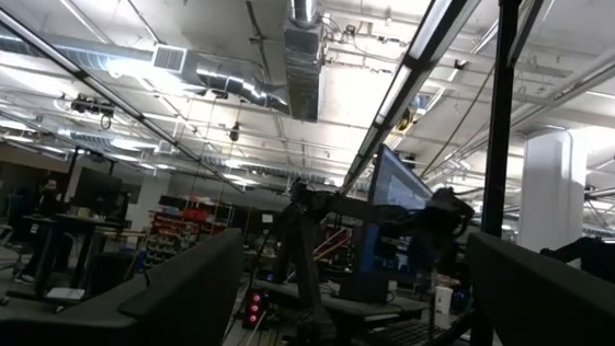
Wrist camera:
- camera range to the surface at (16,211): 325.2 centimeters
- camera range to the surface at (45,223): 310.6 centimeters
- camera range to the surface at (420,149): 420.5 centimeters
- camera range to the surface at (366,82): 307.9 centimeters
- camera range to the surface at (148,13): 281.0 centimeters
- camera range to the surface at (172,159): 459.9 centimeters
